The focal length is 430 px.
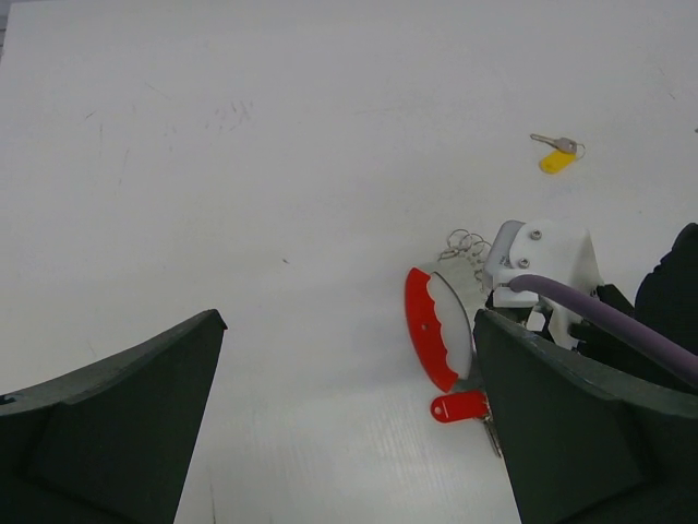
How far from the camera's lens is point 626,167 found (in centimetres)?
48.1

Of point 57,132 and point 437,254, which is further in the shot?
point 57,132

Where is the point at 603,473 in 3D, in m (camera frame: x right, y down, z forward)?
(0.044, 0.036, 0.074)

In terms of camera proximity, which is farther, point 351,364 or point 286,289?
point 286,289

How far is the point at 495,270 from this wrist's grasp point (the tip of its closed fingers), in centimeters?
11.2

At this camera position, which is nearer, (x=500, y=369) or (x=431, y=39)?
(x=500, y=369)

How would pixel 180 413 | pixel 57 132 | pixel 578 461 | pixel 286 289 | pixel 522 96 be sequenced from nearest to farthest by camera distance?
pixel 578 461, pixel 180 413, pixel 286 289, pixel 57 132, pixel 522 96

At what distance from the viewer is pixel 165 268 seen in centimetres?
40.3

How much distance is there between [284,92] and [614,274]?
41.0cm

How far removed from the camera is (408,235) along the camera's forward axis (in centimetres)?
43.0

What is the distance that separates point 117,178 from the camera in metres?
0.440

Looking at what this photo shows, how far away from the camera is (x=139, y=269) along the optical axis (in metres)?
0.401

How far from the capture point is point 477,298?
0.405 m

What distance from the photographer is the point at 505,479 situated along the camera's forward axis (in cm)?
34.2

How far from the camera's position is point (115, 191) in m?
0.434

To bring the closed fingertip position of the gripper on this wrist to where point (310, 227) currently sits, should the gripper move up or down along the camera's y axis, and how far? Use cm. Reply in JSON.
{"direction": "up", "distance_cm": 5.8}

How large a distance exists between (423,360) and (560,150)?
0.977 ft

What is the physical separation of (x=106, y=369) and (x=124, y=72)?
0.528m

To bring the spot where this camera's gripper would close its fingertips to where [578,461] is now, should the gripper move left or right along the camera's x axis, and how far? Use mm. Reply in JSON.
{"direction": "right", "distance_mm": 46}

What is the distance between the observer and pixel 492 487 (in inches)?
13.37

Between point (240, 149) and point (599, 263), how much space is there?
1.288 feet

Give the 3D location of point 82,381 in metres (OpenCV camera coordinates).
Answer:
(-0.054, 0.022, 0.084)

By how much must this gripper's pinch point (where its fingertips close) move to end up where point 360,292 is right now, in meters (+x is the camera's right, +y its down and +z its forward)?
(0.010, 0.004, 0.253)

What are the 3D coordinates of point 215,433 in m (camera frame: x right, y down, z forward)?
(-0.111, 0.134, 0.346)

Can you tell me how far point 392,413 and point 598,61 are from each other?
522mm

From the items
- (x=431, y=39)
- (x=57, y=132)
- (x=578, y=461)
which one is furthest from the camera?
(x=431, y=39)

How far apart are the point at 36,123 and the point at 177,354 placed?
496 millimetres
